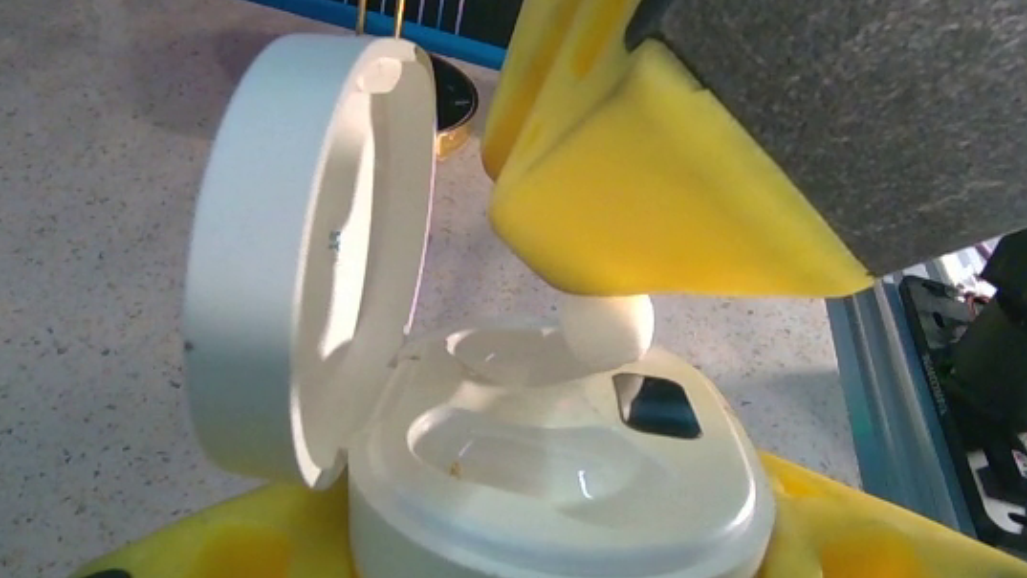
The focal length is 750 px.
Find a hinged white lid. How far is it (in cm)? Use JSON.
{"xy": [285, 198], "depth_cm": 5.1}
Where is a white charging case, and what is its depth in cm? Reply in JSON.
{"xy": [561, 523], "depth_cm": 5.6}
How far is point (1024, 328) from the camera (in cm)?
38.4
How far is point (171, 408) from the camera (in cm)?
31.5
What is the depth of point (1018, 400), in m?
0.394
